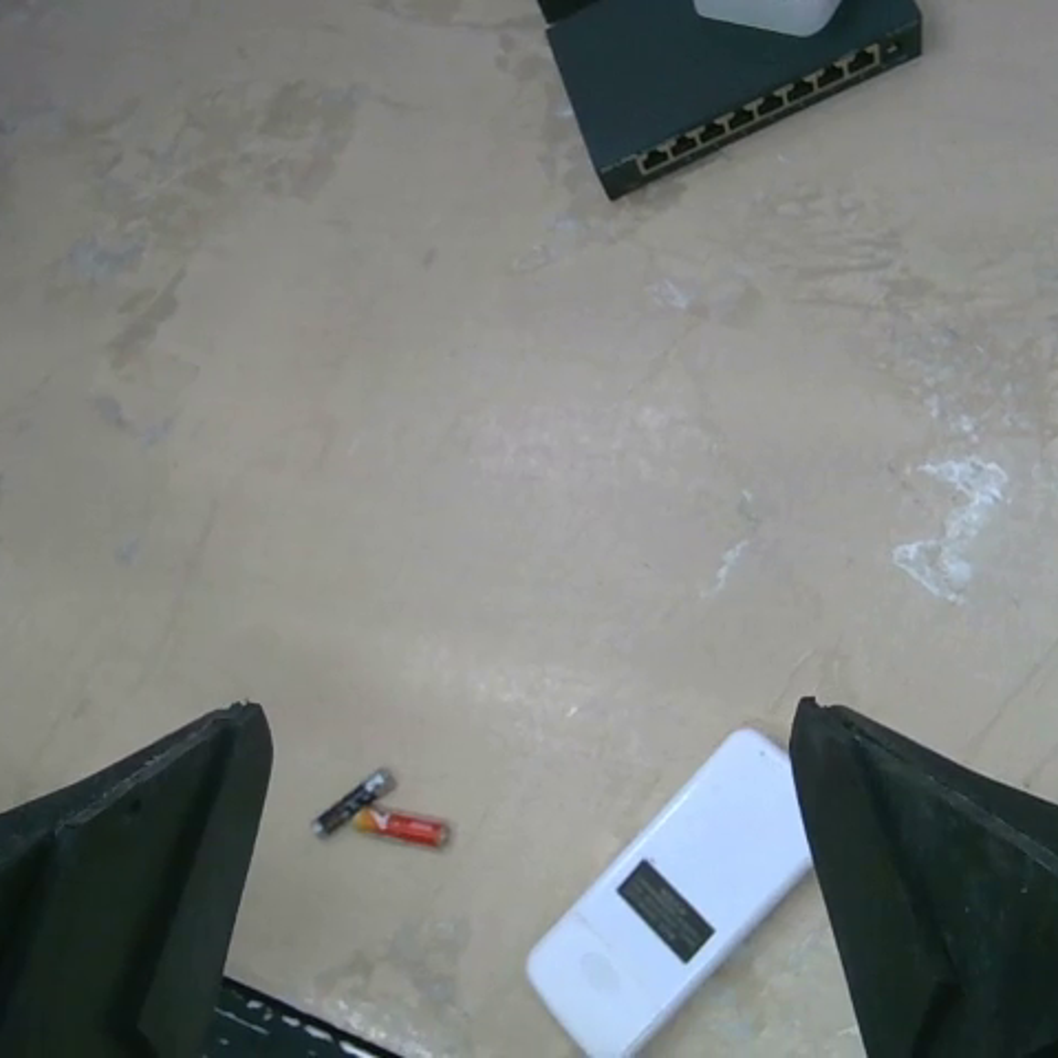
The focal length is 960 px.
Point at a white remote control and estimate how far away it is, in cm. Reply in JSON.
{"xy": [715, 860], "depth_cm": 35.7}
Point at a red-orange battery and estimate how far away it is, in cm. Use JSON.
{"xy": [411, 827], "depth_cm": 41.3}
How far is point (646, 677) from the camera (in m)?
0.40
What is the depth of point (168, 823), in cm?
10.8
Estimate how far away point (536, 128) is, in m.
0.51
